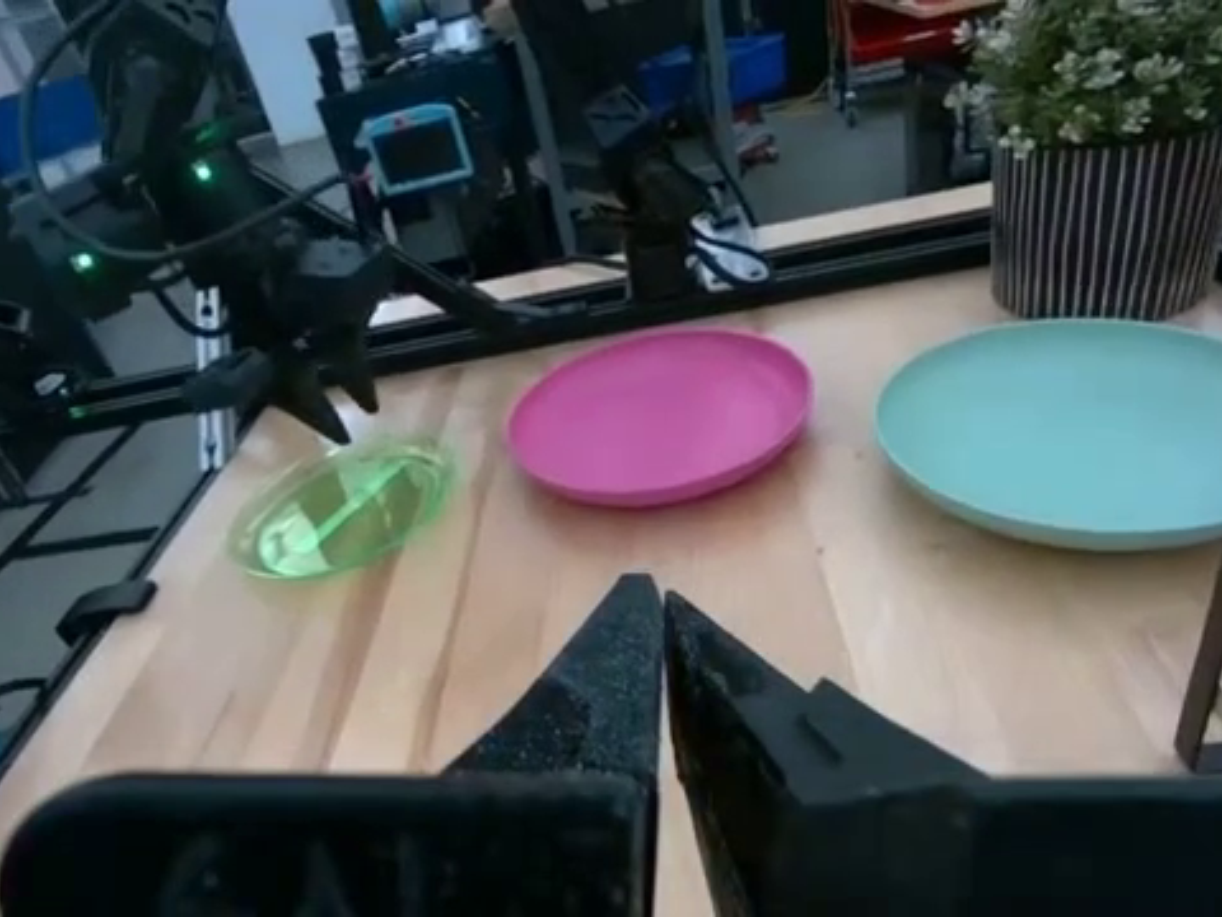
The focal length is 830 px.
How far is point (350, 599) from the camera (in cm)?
46.8
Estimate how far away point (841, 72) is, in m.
3.485
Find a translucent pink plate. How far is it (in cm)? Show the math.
Position in the image: (673, 411)
Edge pixels: (512, 455), (810, 381)
Apparent span = √((810 − 512)² + (455 − 381)²) = 307 px
True span ≈ 19.0 cm
Depth = focal length × true span ÷ apparent span = 830 × 19.0 ÷ 307 = 51.4 cm
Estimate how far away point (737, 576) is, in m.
0.411
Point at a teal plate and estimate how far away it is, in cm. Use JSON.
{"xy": [1062, 429], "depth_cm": 43.7}
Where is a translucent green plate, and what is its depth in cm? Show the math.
Position in the image: (344, 508)
Edge pixels: (229, 549), (451, 475)
Apparent span = √((451 − 229)² + (549 − 475)²) = 234 px
True span ≈ 15.4 cm
Depth = focal length × true span ÷ apparent span = 830 × 15.4 ÷ 234 = 54.6 cm
